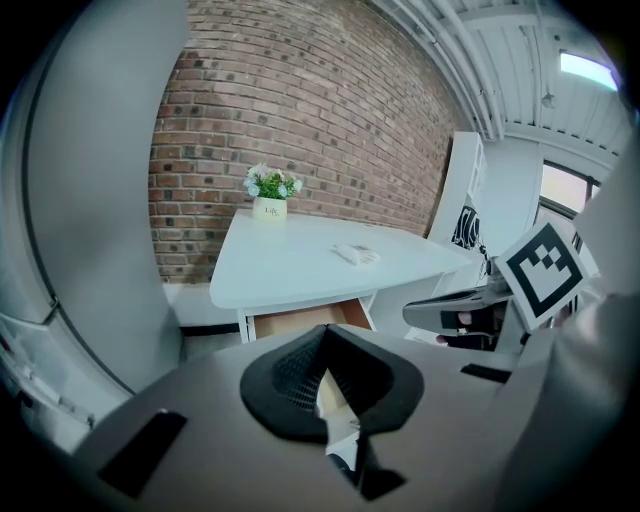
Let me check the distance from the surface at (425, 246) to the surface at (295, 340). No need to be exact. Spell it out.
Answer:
Eighty-five centimetres.
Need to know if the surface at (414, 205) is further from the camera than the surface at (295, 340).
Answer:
Yes.
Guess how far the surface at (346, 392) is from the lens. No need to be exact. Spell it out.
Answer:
Eight centimetres.
